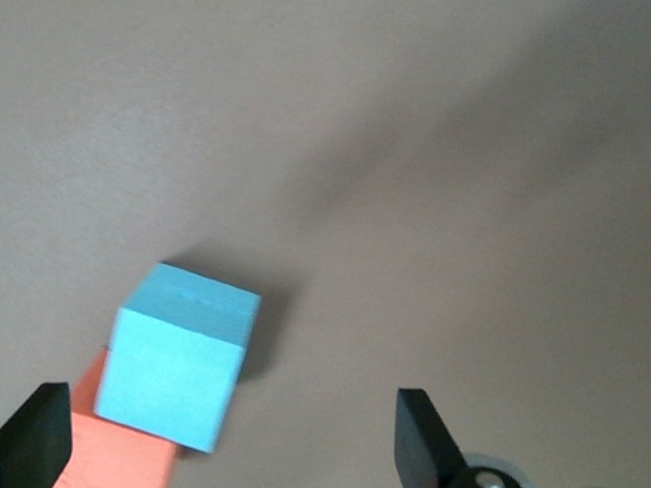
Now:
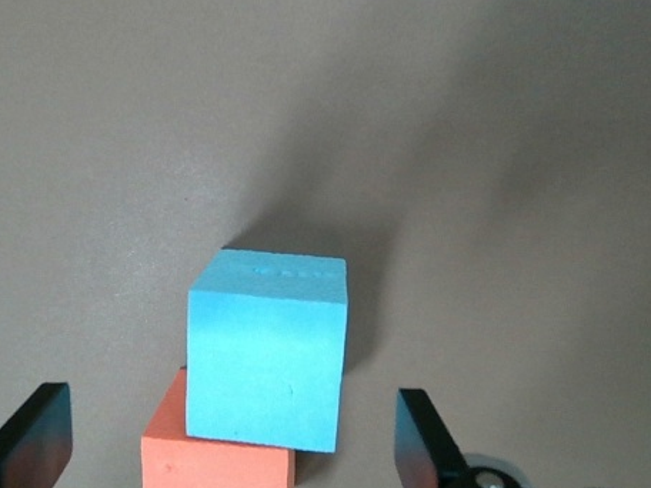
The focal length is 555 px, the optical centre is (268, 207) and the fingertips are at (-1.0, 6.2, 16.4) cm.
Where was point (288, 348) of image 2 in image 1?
[189, 368]
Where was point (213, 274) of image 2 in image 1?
[144, 292]
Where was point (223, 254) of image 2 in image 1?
[159, 269]
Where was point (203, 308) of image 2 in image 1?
[128, 325]
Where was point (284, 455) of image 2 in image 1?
[168, 446]
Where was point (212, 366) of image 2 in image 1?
[127, 368]
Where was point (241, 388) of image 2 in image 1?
[147, 389]
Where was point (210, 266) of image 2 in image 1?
[145, 279]
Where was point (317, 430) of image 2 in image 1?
[197, 432]
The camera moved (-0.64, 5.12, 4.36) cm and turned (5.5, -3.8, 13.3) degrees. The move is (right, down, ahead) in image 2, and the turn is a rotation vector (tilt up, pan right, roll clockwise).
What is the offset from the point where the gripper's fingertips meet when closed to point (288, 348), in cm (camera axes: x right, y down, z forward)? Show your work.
Same point in image 1: (189, 368)
Lens distortion: small
Corrected for the turn = (189, 368) rotated by (-5.5, 3.8, -13.3) degrees = (270, 436)
Disparity in y = 436 - 348 = 88 px
Pixels from centre = 436 - 207 = 229 px
Depth = (focal length * move down - pixels from centre * move ahead) / disparity = (555 * 5.12 - 229 * 4.36) / 88 = (2841.6 - 998.44) / 88 = 1843.16 / 88 = 20.9 cm
Right of the camera = (x - centre x) * depth / focal length = (288 - 268) * 20.9 / 555 = 0.8 cm
Down from the camera = (y - centre y) * depth / focal length = (348 - 207) * 20.9 / 555 = 5.3 cm
Offset = (right, down, depth) - fingertips = (0.8, 5.3, 20.9) - (-1.0, 6.2, 16.4) = (1.8, -0.9, 4.5) cm
Is that point where the fingertips would close? no
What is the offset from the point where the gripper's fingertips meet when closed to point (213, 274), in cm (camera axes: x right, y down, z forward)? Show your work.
Same point in image 1: (144, 292)
Lens distortion: small
Corrected for the turn = (144, 292) rotated by (-5.5, 3.8, -13.3) degrees = (209, 368)
Disparity in y = 368 - 274 = 94 px
Pixels from centre = 368 - 207 = 161 px
Depth = (focal length * move down - pixels from centre * move ahead) / disparity = (555 * 5.12 - 161 * 4.36) / 94 = (2841.6 - 701.96) / 94 = 2139.64 / 94 = 22.8 cm
Right of the camera = (x - centre x) * depth / focal length = (213 - 268) * 22.8 / 555 = -2.3 cm
Down from the camera = (y - centre y) * depth / focal length = (274 - 207) * 22.8 / 555 = 2.8 cm
Offset = (right, down, depth) - fingertips = (-2.3, 2.8, 22.8) - (-1.0, 6.2, 16.4) = (-1.3, -3.4, 6.4) cm
Is that point where the fingertips would close? no
